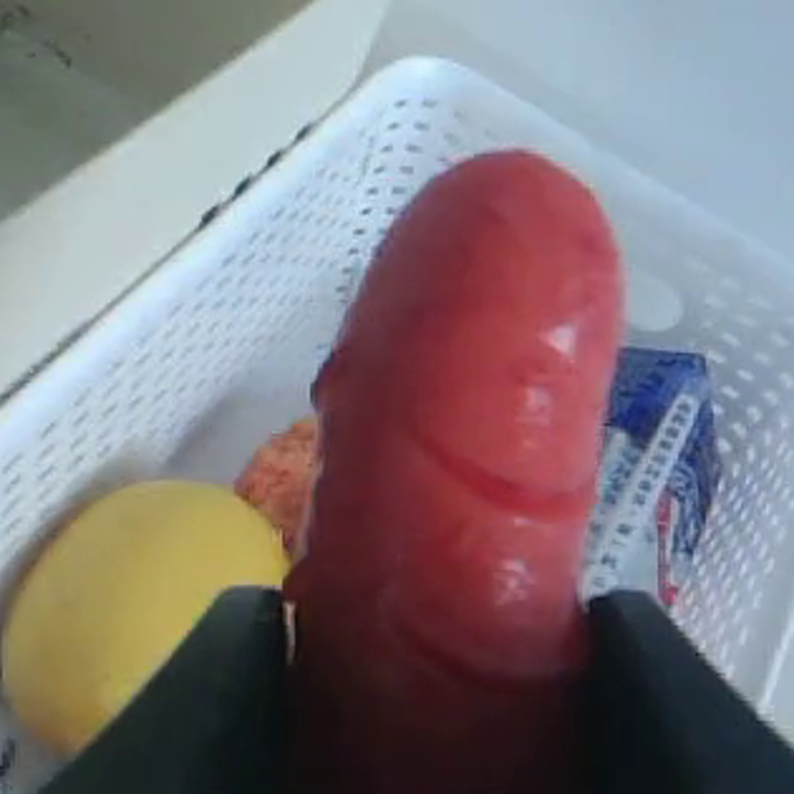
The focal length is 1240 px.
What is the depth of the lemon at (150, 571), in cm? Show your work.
Actual size ≈ 6.1 cm
Opposite edges: (3, 695), (238, 498)
Size in the image = √((238 − 3)² + (695 − 498)²) = 307 px
Distance = focal length × actual size ÷ size in the image = 1240 × 6.1 ÷ 307 = 24.6 cm
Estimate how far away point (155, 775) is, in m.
0.080
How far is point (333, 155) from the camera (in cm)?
30.6
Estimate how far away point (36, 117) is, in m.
0.390
